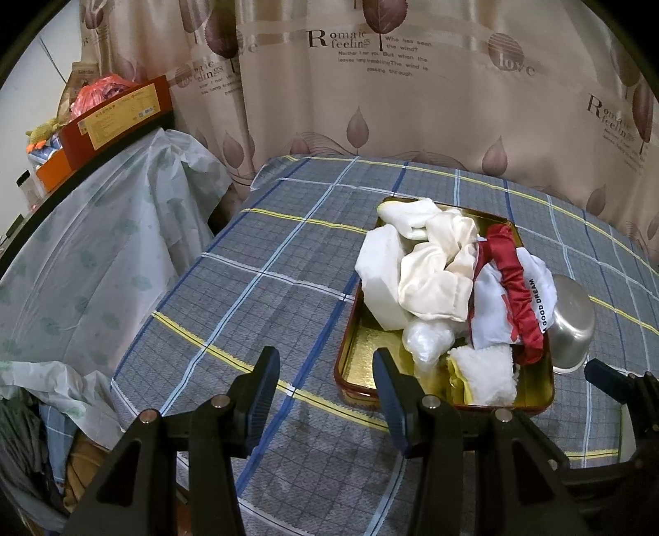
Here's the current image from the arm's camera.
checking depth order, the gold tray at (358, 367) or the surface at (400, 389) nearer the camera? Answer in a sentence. Measured from the camera, the closer of the gold tray at (358, 367) and the surface at (400, 389) is the surface at (400, 389).
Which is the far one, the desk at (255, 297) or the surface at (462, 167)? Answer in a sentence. As for the desk at (255, 297) and the surface at (462, 167), the farther away is the surface at (462, 167).
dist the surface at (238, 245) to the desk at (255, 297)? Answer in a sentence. Between the surface at (238, 245) and the desk at (255, 297), the distance is 99 millimeters.
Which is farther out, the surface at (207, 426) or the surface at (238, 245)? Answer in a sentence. Out of the surface at (207, 426) and the surface at (238, 245), the one further from the camera is the surface at (238, 245).
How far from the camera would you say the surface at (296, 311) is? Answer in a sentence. The distance from the camera to the surface at (296, 311) is 253 millimeters.
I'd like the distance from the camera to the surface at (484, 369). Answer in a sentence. From the viewpoint of this photo, the surface at (484, 369) is 145 millimeters away.
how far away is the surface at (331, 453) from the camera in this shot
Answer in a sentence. The camera is separated from the surface at (331, 453) by 160 millimeters.
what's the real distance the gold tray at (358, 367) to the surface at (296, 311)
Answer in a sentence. A string stretched from the gold tray at (358, 367) to the surface at (296, 311) would measure 86 millimeters.
